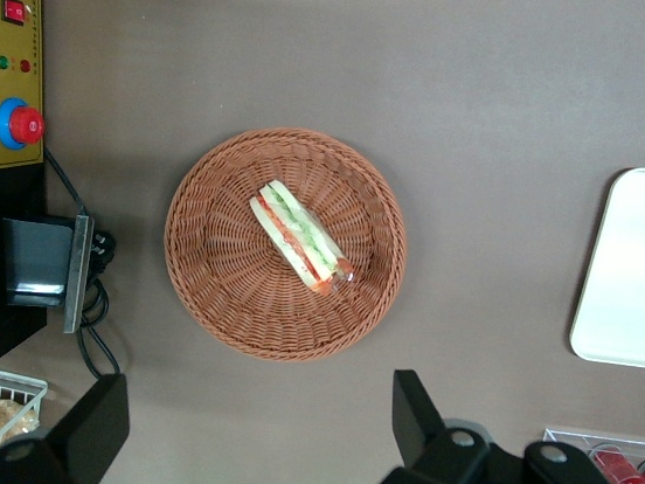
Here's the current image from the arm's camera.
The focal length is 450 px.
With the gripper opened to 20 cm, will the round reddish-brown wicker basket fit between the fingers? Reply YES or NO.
NO
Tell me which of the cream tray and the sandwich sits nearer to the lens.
sandwich
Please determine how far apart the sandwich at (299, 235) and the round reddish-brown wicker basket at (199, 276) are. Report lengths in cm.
16.9
